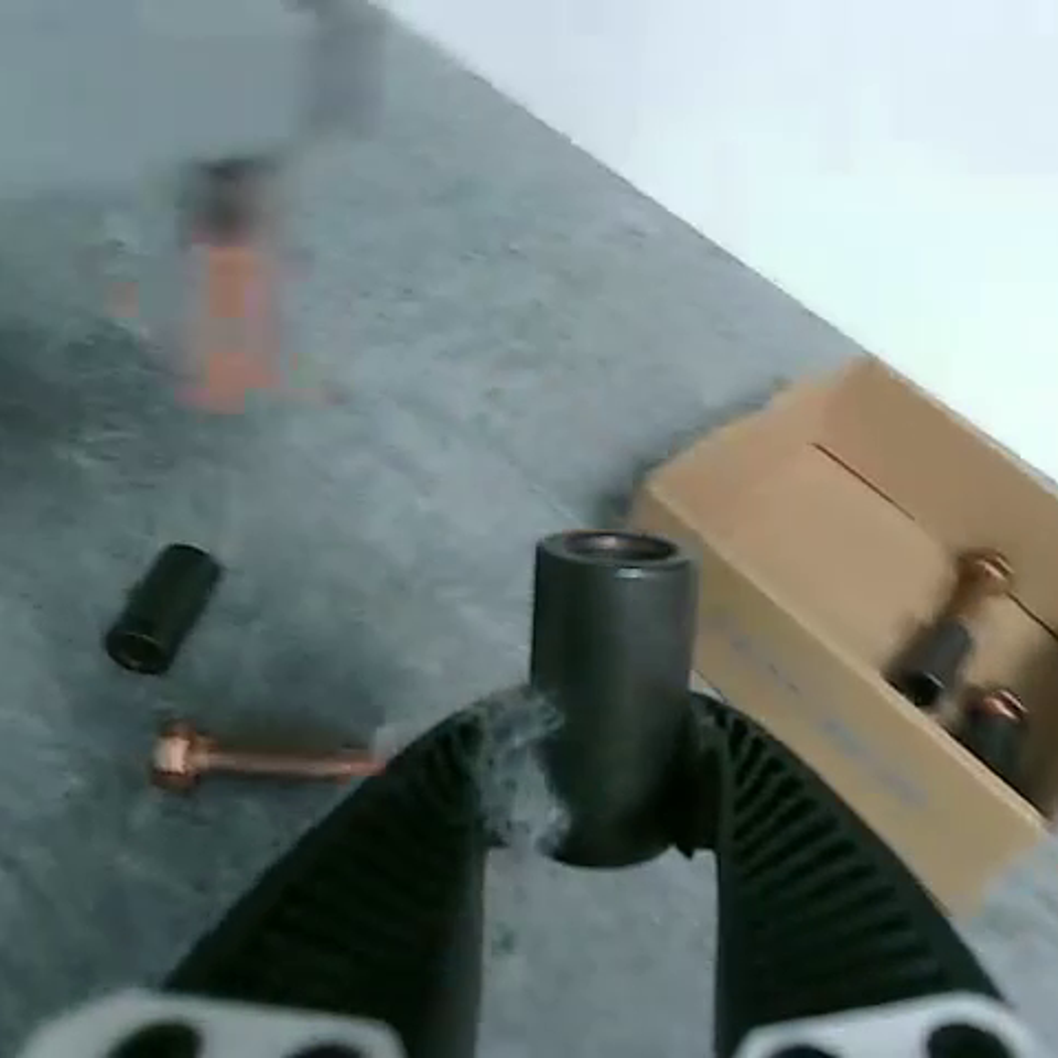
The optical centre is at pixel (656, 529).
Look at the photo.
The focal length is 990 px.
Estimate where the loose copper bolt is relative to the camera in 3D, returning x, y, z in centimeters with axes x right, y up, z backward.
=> (-10.3, -6.0, -25.6)
